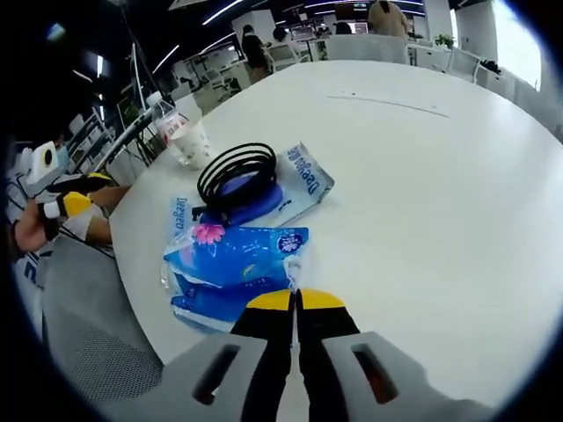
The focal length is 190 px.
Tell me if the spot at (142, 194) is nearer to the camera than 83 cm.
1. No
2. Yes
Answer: 2
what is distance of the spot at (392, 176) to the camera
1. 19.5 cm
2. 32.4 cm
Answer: 1
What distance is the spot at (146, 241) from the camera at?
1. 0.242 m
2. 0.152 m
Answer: 1
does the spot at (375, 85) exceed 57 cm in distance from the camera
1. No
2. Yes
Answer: 1
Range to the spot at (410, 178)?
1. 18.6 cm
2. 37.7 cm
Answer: 1
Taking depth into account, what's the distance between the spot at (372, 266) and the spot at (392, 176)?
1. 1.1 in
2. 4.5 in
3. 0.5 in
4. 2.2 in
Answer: 2
